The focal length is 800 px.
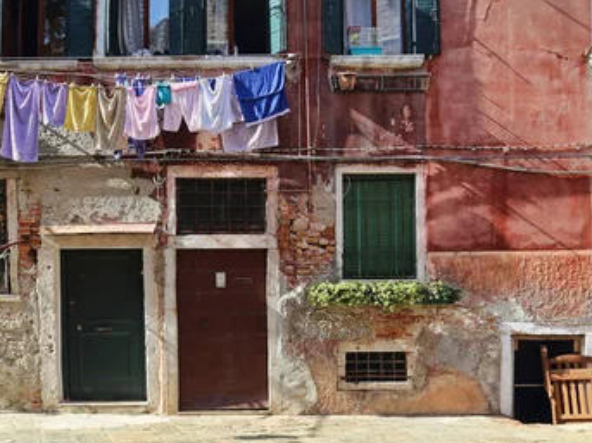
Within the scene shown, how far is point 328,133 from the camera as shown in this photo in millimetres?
9181

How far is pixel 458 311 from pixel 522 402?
1486mm

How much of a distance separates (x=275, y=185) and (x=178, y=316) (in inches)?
73.0

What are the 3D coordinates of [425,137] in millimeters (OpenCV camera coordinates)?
(1473, -975, 9302)

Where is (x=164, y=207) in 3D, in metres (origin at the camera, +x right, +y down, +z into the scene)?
(-1.49, -0.16, 8.97)

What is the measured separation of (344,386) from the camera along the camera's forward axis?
918cm

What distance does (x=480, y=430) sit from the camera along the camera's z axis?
8.66 metres

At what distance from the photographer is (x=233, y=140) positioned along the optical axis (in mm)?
8966

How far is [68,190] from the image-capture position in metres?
8.86

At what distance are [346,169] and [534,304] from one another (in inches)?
103

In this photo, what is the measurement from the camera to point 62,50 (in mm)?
9089

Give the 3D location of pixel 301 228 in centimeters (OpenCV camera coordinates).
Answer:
(5, 8, 914)

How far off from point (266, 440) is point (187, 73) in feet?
13.4

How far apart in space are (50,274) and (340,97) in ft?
12.7

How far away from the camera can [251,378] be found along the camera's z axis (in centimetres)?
914

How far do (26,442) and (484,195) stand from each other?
5.61 metres

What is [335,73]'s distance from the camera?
29.9 ft

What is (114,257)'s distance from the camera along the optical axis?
9059 millimetres
